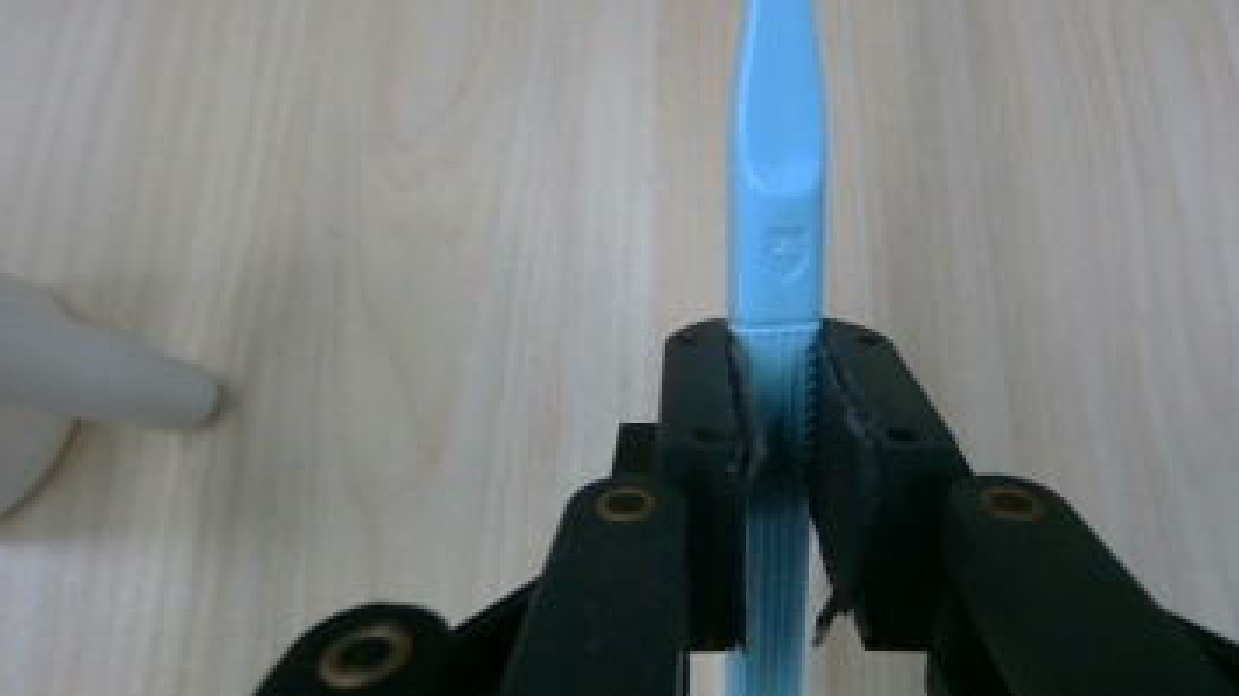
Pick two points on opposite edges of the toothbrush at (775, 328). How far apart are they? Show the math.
Actual size ≈ 1.1 cm
Edges: (731, 328), (815, 329)
Size in pixels = √((815 − 731)² + (329 − 328)²) = 84 px
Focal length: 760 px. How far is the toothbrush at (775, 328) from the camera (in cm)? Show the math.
Depth = focal length × actual size ÷ size in pixels = 760 × 1.1 ÷ 84 = 10.0 cm
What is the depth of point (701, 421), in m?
0.080
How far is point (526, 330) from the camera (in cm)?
18.5
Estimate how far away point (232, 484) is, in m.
0.184
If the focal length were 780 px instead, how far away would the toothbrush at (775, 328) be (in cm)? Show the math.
Depth = focal length × actual size ÷ size in pixels = 780 × 1.1 ÷ 84 = 10.2 cm
